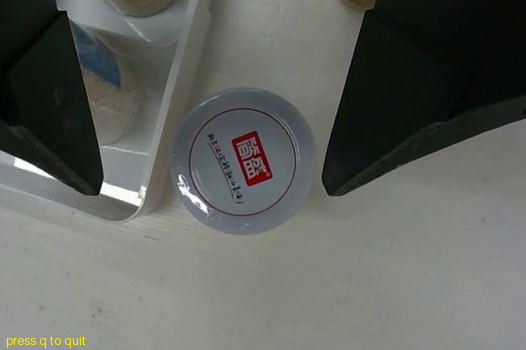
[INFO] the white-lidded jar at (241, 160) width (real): 2.3 inches
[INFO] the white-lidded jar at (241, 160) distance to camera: 6.8 inches
